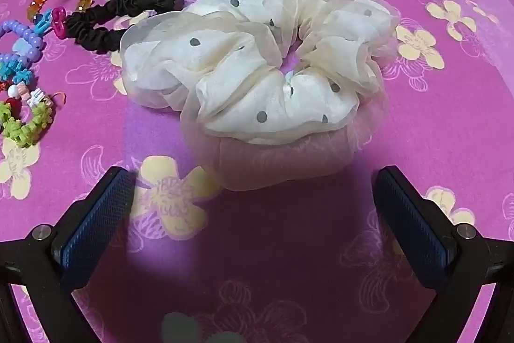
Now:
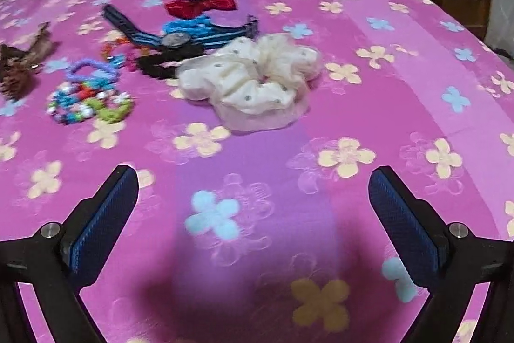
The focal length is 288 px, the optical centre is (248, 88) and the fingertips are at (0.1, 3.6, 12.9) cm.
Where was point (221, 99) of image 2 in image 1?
[204, 122]
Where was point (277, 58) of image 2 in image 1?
[323, 23]
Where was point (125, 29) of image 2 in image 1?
out of view
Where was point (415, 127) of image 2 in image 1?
out of view
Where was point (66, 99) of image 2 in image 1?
out of view
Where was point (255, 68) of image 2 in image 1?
[274, 37]
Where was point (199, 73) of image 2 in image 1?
[157, 57]
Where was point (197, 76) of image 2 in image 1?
[154, 63]
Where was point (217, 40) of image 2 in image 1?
out of view
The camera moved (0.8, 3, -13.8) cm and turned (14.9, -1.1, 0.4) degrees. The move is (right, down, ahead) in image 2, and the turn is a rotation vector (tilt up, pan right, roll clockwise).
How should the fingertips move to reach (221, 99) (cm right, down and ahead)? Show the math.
Match in image 1: (204, 122)
Lens distortion: small
With the camera's turn undone = (204, 122) rotated by (-14.9, 1.1, -0.4) degrees = (207, 202)
Parallax in y = 202 - 99 = 103 px
Pixels from centre = 202 - 88 = 114 px
Depth = (focal length · move down - pixels from centre · move ahead) / parallax = (288 · 3 - 114 · (-13.8)) / 103 = (864 - (-1573.2)) / 103 = 2437.2 / 103 = 23.7 cm
Right of the camera = (x - centre x) · depth / focal length = (221 - 248) · 23.7 / 288 = -2.2 cm
Down from the camera = (y - centre y) · depth / focal length = (99 - 88) · 23.7 / 288 = 0.9 cm
From the fingertips = (right, down, depth) - fingertips = (-2.2, 0.9, 23.7) - (0.1, 3.6, 12.9) = (-2.3, -2.7, 10.8) cm
Is that point where the fingertips would close? no
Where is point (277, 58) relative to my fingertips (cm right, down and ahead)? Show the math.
Match in image 1: (323, 23)
Lens distortion: small
With the camera's turn undone = (323, 23) rotated by (-14.9, 1.1, -0.4) degrees = (327, 98)
Parallax in x = 327 - 277 = 50 px
Pixels from centre = 327 - 248 = 79 px
Depth = (focal length · move right - pixels from centre · move ahead) / parallax = (288 · 0.8 - 79 · (-13.8)) / 50 = (230.4 - (-1090.2)) / 50 = 1320.6 / 50 = 26.4 cm
Right of the camera = (x - centre x) · depth / focal length = (277 - 248) · 26.4 / 288 = 2.7 cm
Down from the camera = (y - centre y) · depth / focal length = (58 - 88) · 26.4 / 288 = -2.8 cm
From the fingertips = (right, down, depth) - fingertips = (2.7, -2.8, 26.4) - (0.1, 3.6, 12.9) = (2.6, -6.4, 13.5) cm
Is that point where the fingertips would close? no
